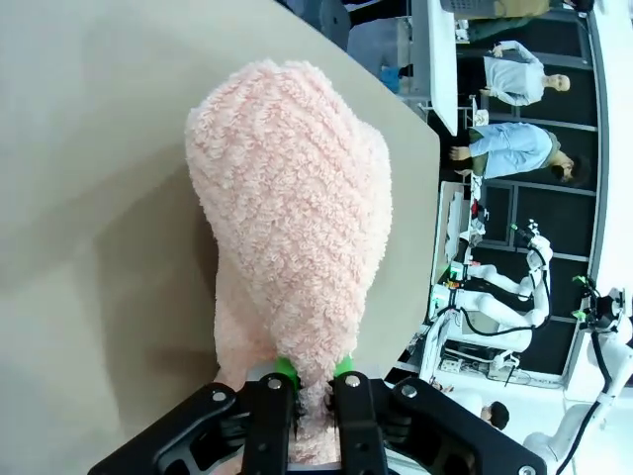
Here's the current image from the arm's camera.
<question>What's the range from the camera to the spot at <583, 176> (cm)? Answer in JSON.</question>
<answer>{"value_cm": 184.8}</answer>
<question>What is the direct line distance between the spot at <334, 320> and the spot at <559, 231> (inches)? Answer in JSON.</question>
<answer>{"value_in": 197.6}</answer>
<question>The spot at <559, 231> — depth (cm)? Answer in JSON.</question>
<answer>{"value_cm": 397.1}</answer>
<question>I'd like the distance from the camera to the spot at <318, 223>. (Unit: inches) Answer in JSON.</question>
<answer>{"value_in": 4.6}</answer>
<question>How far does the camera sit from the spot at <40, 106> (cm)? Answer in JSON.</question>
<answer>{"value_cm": 12.9}</answer>
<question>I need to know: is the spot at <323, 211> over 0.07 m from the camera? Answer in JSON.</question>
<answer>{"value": true}</answer>
